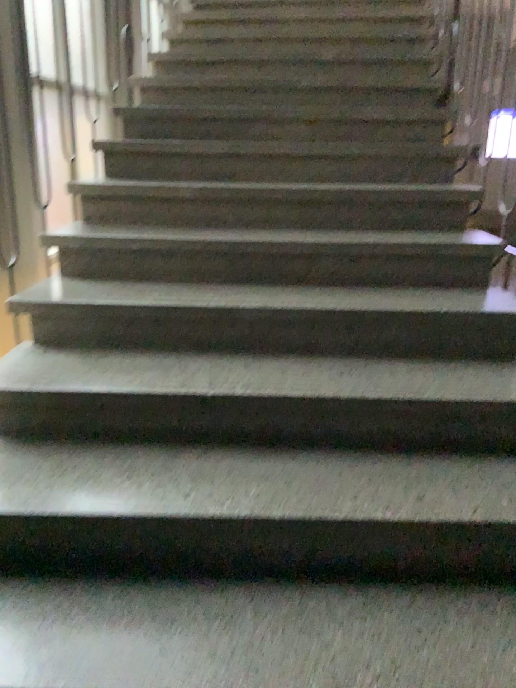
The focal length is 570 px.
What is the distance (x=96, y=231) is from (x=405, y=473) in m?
1.46

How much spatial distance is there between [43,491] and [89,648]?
382 mm

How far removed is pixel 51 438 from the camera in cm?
158

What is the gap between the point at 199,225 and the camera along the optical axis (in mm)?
2307

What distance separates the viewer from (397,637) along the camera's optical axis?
1.16 m

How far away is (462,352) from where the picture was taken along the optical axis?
178 cm

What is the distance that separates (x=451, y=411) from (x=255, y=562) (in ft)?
2.12

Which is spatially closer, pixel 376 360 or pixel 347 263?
pixel 376 360

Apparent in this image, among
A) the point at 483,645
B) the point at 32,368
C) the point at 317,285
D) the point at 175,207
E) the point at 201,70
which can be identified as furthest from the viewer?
the point at 201,70

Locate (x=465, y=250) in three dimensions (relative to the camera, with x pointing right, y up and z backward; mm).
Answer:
(747, 311, -2062)

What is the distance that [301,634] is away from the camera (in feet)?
3.82

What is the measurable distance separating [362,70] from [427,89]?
1.47 ft

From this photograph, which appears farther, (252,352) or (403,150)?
(403,150)

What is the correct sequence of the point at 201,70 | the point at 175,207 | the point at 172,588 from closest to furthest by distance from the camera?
the point at 172,588
the point at 175,207
the point at 201,70

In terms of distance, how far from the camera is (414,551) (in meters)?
1.31

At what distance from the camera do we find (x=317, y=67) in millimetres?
3316

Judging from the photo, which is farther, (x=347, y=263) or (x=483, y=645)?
(x=347, y=263)

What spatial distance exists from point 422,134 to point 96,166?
1.52 meters

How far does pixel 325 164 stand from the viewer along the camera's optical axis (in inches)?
101

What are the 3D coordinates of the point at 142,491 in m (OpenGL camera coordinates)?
(-0.27, -0.37, -1.36)

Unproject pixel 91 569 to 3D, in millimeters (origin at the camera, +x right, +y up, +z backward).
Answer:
(-378, -533, -1313)

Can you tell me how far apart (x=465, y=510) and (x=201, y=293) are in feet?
3.51

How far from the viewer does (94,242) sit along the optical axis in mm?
2117
